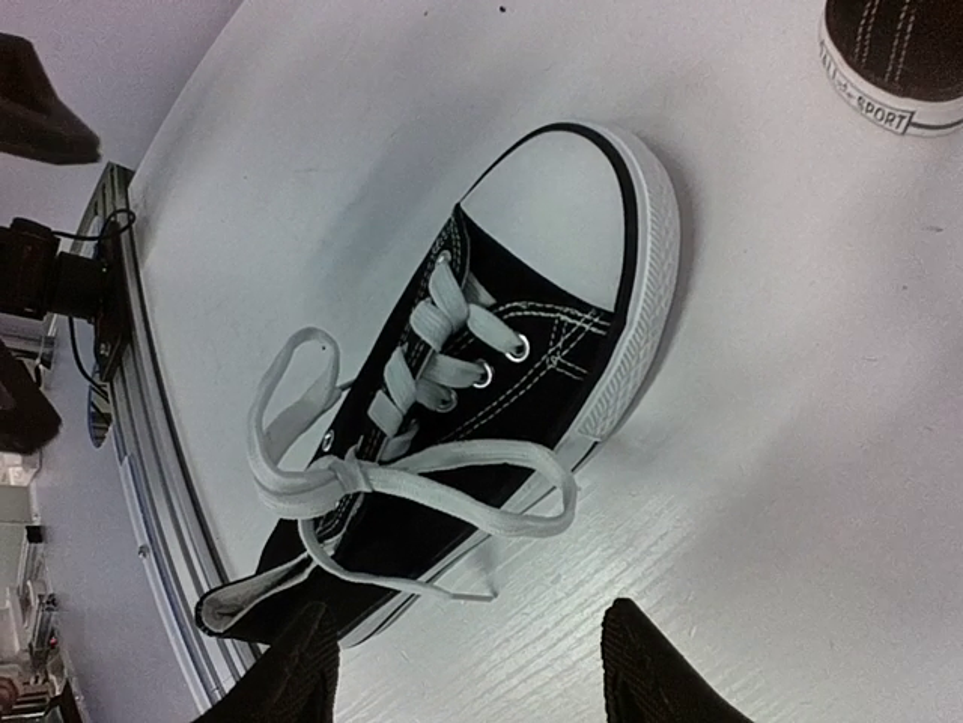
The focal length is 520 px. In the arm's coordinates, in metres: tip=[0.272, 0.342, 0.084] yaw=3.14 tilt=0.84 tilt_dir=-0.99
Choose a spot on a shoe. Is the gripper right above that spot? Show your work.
Shoe: pixel (509, 360)
Where the gripper would land: (610, 555)
Error right in the image ≈ -0.019 m
Error up in the image ≈ 0.064 m
Image right, in the arm's axes = (cos(yaw), sin(yaw)) = (cos(3.14), sin(3.14)) = (-1.000, 0.002)
Image up, in the arm's axes = (-sin(yaw), cos(yaw)) = (-0.002, -1.000)
Move = error right × image right + error up × image up = -0.019 × (-1.000, 0.002) + 0.064 × (-0.002, -1.000) = (0.019, -0.064) m
New position = tip + move = (0.272, 0.342) + (0.019, -0.064) = (0.291, 0.278) m
Length of the move = √(0.019² + (-0.064)²) = 0.067 m
Lined up (within 0.02 m)? 0.067 ≥ 0.02, so no
